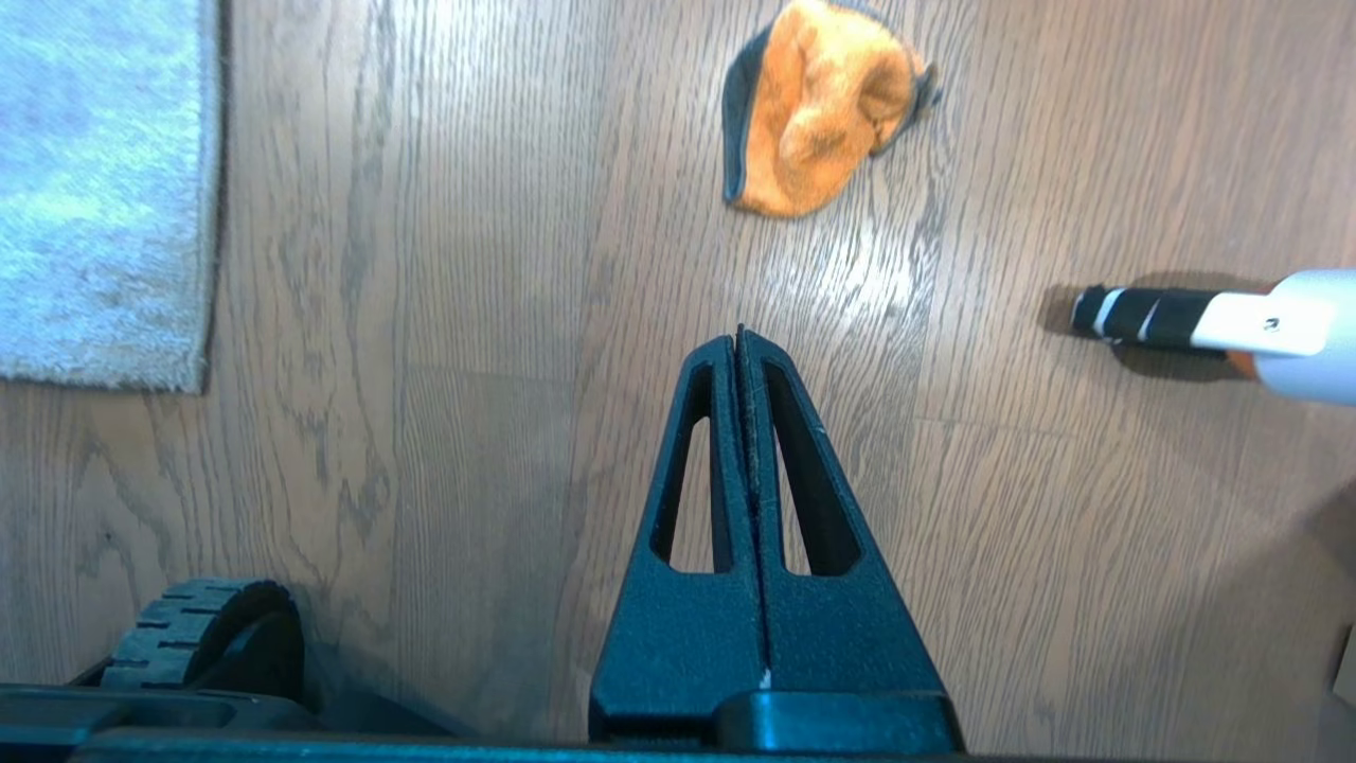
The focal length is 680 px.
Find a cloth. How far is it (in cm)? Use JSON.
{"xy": [831, 86], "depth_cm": 42.7}
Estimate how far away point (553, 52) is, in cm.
48.1
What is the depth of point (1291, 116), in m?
0.494
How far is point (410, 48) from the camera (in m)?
0.481
